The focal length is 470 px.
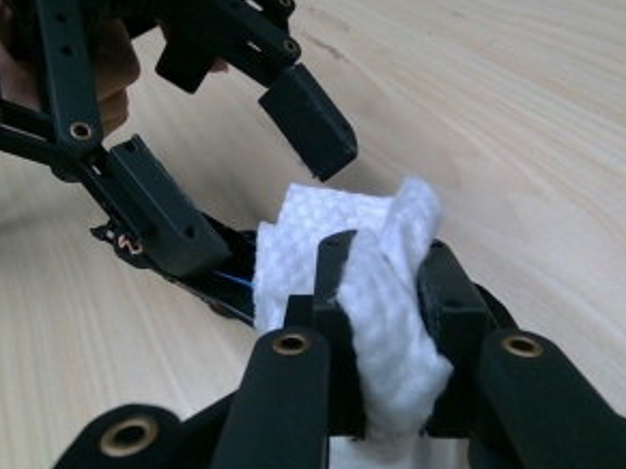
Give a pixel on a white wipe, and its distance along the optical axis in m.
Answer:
(383, 300), 0.077 m

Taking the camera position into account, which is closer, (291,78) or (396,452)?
(396,452)

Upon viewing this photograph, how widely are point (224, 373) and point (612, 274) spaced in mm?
155

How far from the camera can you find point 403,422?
75 millimetres

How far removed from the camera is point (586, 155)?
209 mm

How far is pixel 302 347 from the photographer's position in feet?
0.221

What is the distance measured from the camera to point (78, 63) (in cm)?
13.0

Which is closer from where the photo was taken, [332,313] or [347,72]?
[332,313]

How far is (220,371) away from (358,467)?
11.8 centimetres

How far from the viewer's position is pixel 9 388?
21.7 cm

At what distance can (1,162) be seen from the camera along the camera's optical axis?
35.5cm

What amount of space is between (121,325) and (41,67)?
0.416 ft

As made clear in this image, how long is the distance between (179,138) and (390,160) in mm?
145

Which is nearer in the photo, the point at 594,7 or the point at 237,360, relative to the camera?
the point at 237,360

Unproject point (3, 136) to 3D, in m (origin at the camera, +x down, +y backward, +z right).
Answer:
(-0.024, -0.118, -0.076)

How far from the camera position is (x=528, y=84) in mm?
249

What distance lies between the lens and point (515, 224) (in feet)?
0.644

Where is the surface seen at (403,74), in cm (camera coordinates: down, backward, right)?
(-9.9, -28.7, 5.6)
